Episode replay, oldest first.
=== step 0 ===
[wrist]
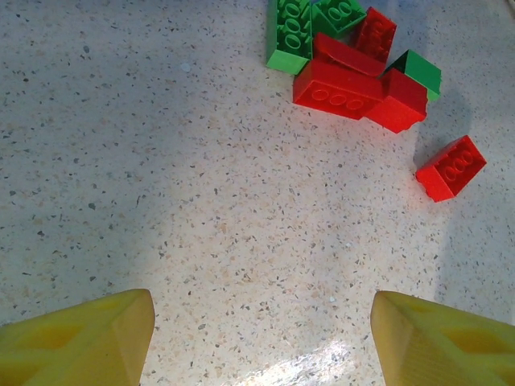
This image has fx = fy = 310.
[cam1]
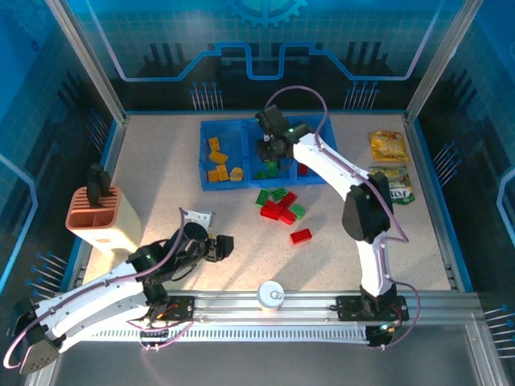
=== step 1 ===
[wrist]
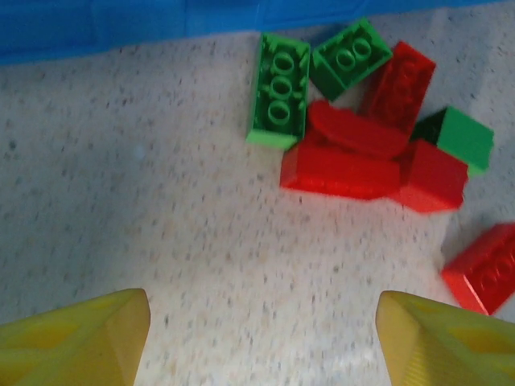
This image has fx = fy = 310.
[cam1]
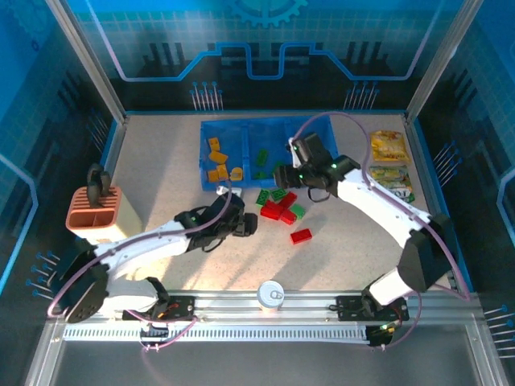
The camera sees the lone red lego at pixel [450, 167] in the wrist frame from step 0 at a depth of 26.5 centimetres.
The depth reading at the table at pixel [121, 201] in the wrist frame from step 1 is 17.3 centimetres.
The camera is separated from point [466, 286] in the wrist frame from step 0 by 26.0 centimetres.
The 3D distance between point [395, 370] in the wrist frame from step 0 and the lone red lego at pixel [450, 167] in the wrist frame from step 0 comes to 23.7 centimetres.
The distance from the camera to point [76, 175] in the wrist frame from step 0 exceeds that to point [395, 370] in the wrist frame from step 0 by 10.0 centimetres.
